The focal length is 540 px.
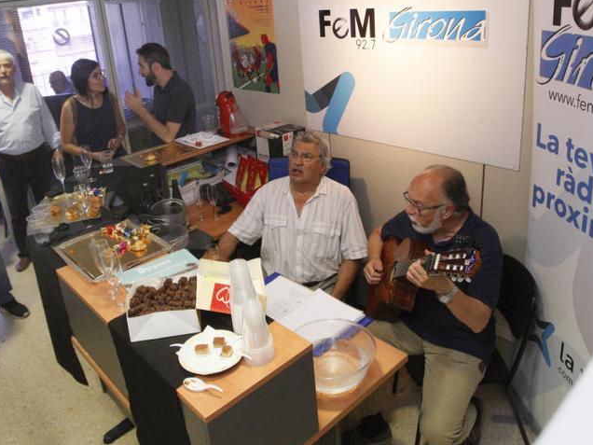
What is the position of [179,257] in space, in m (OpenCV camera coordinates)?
(-0.44, 0.13, 2.04)

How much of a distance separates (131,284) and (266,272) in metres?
1.17

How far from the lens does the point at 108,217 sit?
2684 mm

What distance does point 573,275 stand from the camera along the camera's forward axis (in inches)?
82.8

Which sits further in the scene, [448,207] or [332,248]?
[332,248]

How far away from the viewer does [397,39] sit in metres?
2.95

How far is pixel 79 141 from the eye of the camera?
4028mm

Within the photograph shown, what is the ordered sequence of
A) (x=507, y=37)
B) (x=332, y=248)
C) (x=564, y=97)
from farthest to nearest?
(x=332, y=248) → (x=507, y=37) → (x=564, y=97)

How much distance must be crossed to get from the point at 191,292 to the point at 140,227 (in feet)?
2.50

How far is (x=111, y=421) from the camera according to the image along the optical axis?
111 inches

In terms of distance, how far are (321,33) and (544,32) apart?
1.59 meters

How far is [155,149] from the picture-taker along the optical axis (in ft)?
12.6

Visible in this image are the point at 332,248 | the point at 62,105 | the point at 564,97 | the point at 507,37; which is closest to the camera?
the point at 564,97

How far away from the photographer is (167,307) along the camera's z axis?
67.2 inches

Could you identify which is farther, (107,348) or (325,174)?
(325,174)

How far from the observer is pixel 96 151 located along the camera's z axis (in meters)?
4.07

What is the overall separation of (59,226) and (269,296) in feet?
3.54

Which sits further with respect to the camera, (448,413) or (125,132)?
(125,132)

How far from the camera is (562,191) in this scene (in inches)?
83.3

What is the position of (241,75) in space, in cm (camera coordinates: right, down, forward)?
(-43, -117, 426)

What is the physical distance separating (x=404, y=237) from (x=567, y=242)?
28.1 inches

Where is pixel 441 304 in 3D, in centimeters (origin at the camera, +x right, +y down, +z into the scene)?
(65, 37, 244)

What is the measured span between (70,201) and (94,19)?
2433mm
